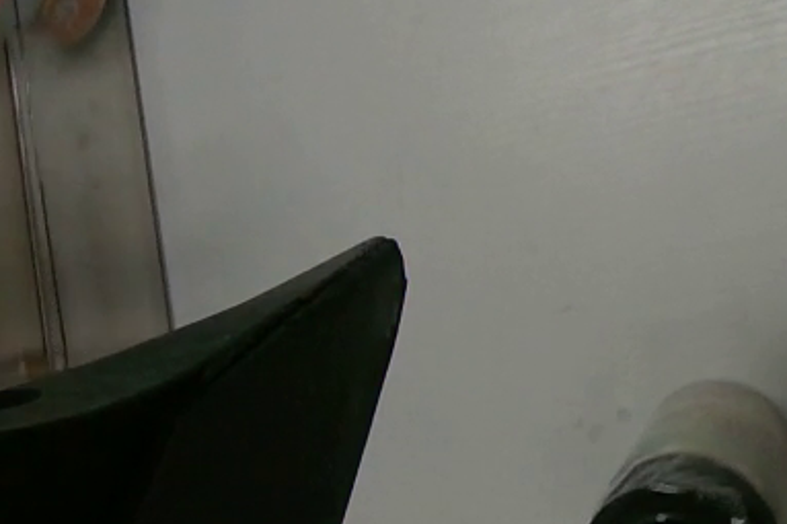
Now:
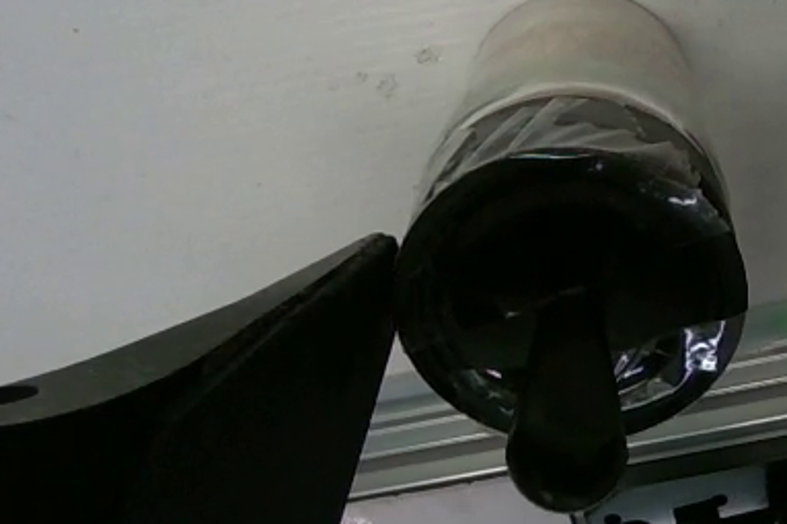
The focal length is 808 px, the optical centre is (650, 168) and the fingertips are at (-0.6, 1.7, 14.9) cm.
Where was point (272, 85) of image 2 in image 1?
[526, 422]
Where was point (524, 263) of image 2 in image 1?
out of view
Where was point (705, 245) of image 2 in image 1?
out of view
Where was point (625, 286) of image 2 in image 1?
out of view
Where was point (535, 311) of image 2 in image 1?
out of view
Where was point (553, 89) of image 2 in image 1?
[683, 450]
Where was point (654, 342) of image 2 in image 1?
out of view
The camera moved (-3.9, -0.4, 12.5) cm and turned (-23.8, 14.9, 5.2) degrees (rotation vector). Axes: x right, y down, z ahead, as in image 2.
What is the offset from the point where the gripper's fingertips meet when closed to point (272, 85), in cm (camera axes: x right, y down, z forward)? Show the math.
Match in image 1: (526, 422)
Lens distortion: too large to triangulate
Estimated depth ≈ 23.0 cm
Right of the camera = (x - centre x) * depth / focal length = (272 - 650) * 23.0 / 808 = -10.8 cm
Down from the camera = (y - centre y) * depth / focal length = (85 - 168) * 23.0 / 808 = -2.4 cm
From the fingertips = (right, down, depth) - fingertips = (-10.8, -2.4, 23.0) - (-0.6, 1.7, 14.9) = (-10.2, -4.1, 8.1) cm
If I closed now, would that point be between the fingertips? no
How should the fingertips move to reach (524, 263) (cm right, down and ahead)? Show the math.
Match in image 1: out of view, so can't triangulate
Estimated depth ≈ 13.1 cm
Right of the camera = (x - centre x) * depth / focal length = (524 - 650) * 13.1 / 808 = -2.0 cm
Down from the camera = (y - centre y) * depth / focal length = (263 - 168) * 13.1 / 808 = 1.5 cm
From the fingertips = (right, down, depth) - fingertips = (-2.0, 1.5, 13.1) - (-0.6, 1.7, 14.9) = (-1.4, -0.2, -1.8) cm
If I closed now, would that point be between the fingertips? maybe
